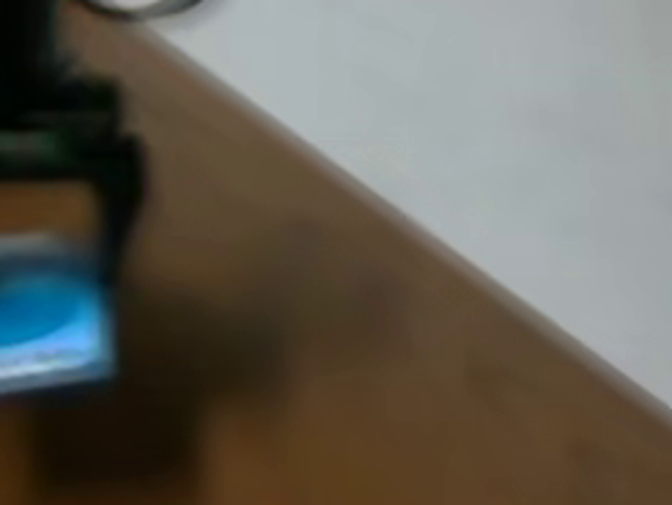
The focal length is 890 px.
Operator: Let me know the depth of the surface at (34, 275). Give it in inches.
Robot: 17.8 inches
Operator: Between the surface at (34, 275) and the surface at (571, 399), how far is it? Give it in inches.
Robot: 13.8 inches
Operator: Which one is more distant from the lens: the surface at (571, 399) or the surface at (20, 448)?
Robot: the surface at (571, 399)
Operator: Distance from camera to the surface at (432, 45) minus distance to the surface at (78, 393): what is it? Give it in inches.
Robot: 8.8 inches
Operator: Estimate how far from the lens the surface at (552, 418) is. Give it in inches.
Robot: 22.8 inches
Operator: What is the distance between the surface at (78, 393) and the surface at (113, 215), measured point to point? Give it in inches.
Robot: 5.9 inches
Operator: In this picture, how far from the camera is the surface at (113, 215)? Give it in inches.
Robot: 15.9 inches
